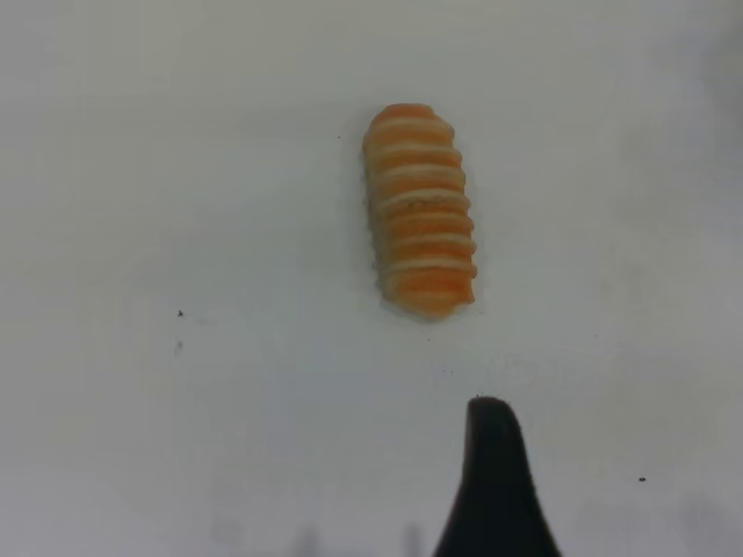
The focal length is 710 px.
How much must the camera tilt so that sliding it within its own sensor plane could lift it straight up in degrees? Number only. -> 68
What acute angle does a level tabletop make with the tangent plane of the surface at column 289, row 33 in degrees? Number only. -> 0
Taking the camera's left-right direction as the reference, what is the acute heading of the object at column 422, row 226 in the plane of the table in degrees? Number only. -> 84
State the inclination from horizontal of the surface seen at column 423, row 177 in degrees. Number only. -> 6
